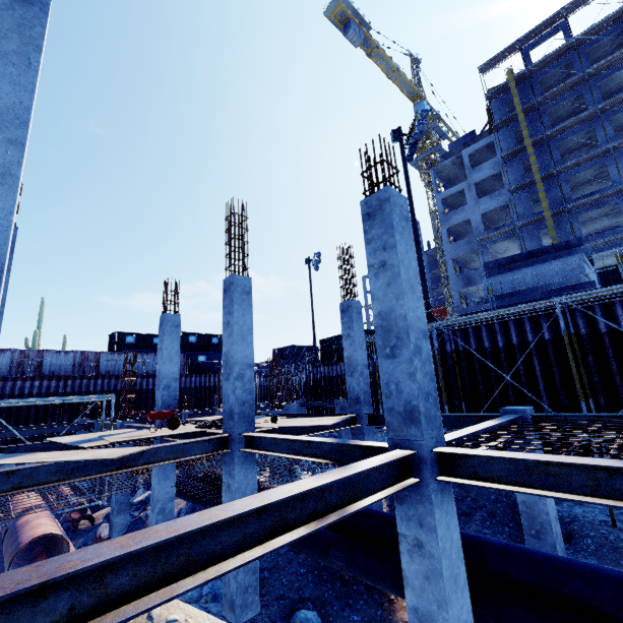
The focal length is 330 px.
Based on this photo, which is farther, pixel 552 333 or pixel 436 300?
pixel 436 300

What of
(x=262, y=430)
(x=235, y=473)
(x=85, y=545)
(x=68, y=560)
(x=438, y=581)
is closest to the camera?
(x=68, y=560)

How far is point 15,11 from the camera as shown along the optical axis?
7.14ft

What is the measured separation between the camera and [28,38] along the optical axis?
220 centimetres

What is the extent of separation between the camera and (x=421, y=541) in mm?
4346

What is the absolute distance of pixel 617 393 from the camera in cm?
996

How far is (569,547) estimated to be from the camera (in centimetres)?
836

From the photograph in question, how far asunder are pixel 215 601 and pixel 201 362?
28822 mm

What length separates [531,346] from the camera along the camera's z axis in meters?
11.6

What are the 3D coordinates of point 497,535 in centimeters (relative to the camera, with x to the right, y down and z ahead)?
(533, 641, 936)

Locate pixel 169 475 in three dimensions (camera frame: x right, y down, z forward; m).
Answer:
(-4.92, 5.65, 11.29)

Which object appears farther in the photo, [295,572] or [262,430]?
[295,572]

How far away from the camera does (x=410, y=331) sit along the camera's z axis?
191 inches

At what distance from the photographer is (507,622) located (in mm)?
5229

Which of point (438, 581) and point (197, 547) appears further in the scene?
point (438, 581)

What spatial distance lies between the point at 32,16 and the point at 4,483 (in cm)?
650

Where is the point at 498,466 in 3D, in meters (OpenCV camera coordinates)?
(2.31, 1.92, 4.03)

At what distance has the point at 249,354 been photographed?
28.5ft

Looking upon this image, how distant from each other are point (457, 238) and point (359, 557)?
42.8m

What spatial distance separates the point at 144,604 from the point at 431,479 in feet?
11.6

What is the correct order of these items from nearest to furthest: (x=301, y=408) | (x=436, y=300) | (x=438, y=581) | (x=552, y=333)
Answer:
1. (x=438, y=581)
2. (x=552, y=333)
3. (x=301, y=408)
4. (x=436, y=300)

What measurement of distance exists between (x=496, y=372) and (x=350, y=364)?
225 inches

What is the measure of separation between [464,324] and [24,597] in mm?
14004
